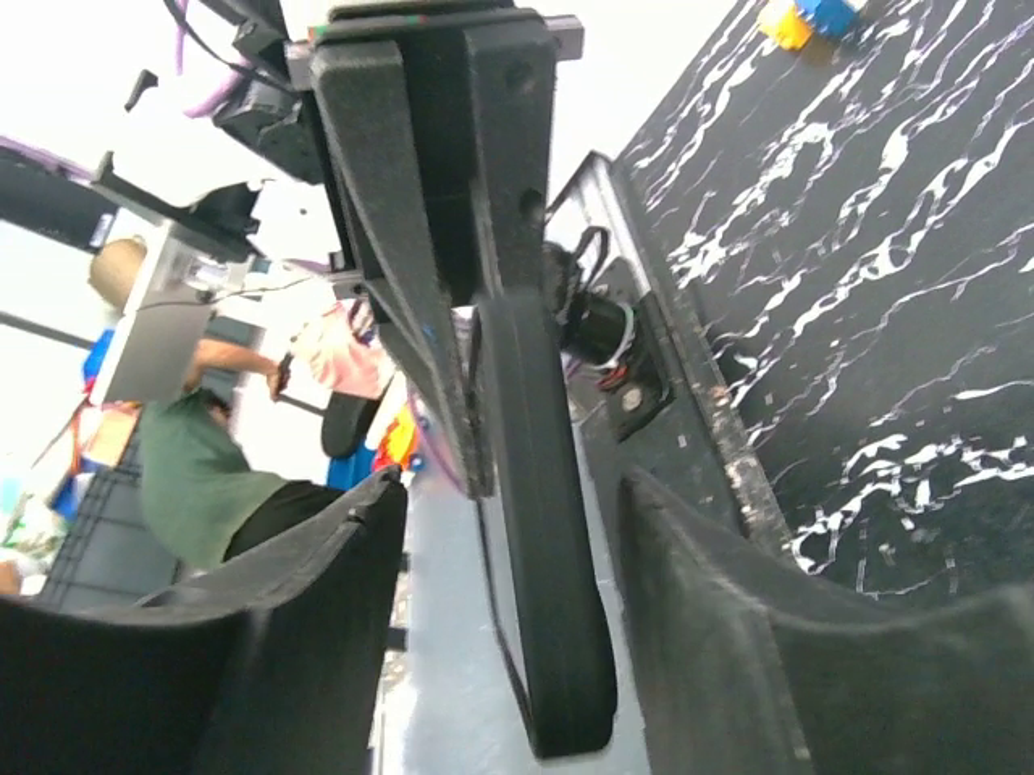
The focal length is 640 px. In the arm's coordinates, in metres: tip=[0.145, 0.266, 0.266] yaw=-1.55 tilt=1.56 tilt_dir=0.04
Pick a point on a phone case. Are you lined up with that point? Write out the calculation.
Phone case: pixel (542, 582)
Where the gripper would land if lowered vertically: (1025, 657)
Gap right in the picture ≈ 0.034 m, after correcting for the viewing angle (in raw pixels, the point is left of the landing spot)
Gap up in the picture ≈ -0.042 m, after correcting for the viewing angle (in raw pixels, the point is above the landing spot)
Picture right, in the arm's axes = (cos(yaw), sin(yaw)) = (cos(-1.55), sin(-1.55)) = (0.021, -1.000)
Picture up, in the arm's axes = (-sin(yaw), cos(yaw)) = (1.000, 0.021)
Move = gap right × picture right + gap up × picture up = 0.034 × (0.021, -1.000) + (-0.042) × (1.000, 0.021) = (-0.041, -0.035) m
Goal = tip + move = (0.145, 0.266) + (-0.041, -0.035) = (0.104, 0.231) m
Length of the move = √((-0.041)² + (-0.035)²) = 0.054 m
Lined up (within 0.02 m)? 0.054 ≥ 0.02, so no
